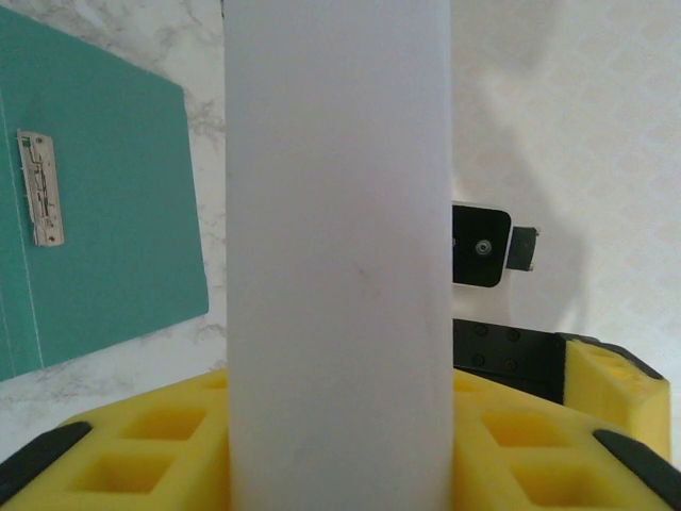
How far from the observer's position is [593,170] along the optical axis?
22.78 inches

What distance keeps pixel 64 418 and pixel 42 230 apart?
0.17m

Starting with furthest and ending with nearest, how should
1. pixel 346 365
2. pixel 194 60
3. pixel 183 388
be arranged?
pixel 194 60 > pixel 183 388 > pixel 346 365

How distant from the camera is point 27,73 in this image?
0.36 m

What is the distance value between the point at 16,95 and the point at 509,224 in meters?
0.41

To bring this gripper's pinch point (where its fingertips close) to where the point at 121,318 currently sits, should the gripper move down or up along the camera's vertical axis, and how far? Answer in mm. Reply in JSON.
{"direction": "down", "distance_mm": 38}

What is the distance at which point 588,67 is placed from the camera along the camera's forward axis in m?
0.56

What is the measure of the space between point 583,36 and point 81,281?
679mm

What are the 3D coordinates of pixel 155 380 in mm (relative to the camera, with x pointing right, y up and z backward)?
(-208, -144, -469)

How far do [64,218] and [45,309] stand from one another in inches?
3.33

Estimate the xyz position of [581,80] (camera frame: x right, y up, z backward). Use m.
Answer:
(0.334, 0.238, -0.567)

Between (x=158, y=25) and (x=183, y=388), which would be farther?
(x=158, y=25)

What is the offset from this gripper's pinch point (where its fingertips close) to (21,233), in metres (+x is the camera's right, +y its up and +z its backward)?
(-0.267, 0.046, -0.251)

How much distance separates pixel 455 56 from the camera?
2.001ft

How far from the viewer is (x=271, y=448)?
5.3cm

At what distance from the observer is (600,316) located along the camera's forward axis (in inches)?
23.57

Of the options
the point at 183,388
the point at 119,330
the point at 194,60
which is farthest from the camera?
the point at 194,60

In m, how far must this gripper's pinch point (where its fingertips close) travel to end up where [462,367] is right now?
0.13

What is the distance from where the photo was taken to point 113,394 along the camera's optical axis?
41.6 cm

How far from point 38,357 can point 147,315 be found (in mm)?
123

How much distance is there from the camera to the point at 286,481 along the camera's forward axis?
0.172ft

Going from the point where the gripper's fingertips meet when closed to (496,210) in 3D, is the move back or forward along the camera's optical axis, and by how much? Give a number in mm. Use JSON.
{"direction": "forward", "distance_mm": 115}

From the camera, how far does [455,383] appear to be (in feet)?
0.26

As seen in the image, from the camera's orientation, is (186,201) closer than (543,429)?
No

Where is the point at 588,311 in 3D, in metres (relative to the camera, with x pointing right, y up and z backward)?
(0.364, -0.084, -0.602)

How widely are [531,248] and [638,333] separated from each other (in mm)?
511

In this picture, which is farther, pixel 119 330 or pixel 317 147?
pixel 119 330
